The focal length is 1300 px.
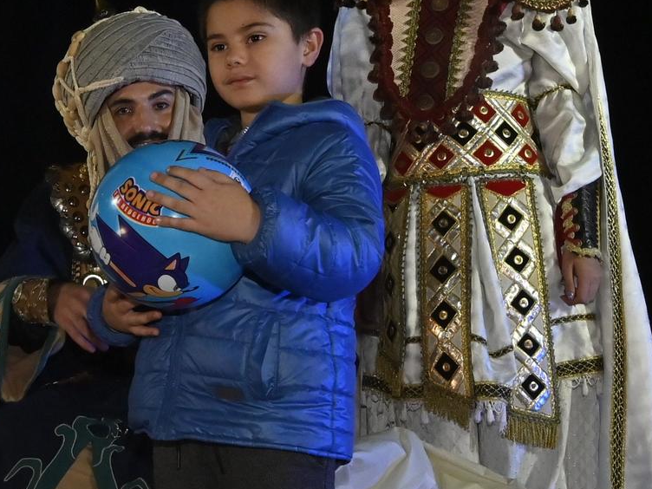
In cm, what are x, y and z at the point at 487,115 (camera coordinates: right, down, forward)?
(37, -30, 304)

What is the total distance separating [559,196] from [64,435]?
49.5 inches

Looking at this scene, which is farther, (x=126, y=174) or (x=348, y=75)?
(x=348, y=75)

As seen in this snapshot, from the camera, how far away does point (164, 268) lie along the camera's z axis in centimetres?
184

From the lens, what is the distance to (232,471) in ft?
6.50

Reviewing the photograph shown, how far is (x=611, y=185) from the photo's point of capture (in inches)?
126

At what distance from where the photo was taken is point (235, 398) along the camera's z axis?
195 cm

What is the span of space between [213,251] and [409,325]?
1.22 meters

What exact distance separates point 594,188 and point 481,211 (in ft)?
0.91

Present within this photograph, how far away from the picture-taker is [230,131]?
7.80 feet

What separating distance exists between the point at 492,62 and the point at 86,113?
39.3 inches

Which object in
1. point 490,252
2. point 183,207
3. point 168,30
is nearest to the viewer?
point 183,207

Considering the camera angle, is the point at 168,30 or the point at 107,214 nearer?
the point at 107,214

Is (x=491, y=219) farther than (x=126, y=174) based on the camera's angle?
Yes

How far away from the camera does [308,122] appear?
210 cm

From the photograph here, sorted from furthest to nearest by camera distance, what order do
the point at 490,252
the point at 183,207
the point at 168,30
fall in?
the point at 490,252 → the point at 168,30 → the point at 183,207

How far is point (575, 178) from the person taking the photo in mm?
3012

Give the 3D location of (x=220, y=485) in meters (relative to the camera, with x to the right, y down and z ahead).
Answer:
(-0.17, 0.38, 2.03)

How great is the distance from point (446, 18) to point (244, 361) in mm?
1405

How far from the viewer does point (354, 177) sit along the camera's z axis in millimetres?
2023

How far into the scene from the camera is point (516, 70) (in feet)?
10.1

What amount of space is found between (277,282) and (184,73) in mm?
764

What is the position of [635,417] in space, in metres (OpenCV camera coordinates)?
(0.72, 0.40, 3.12)
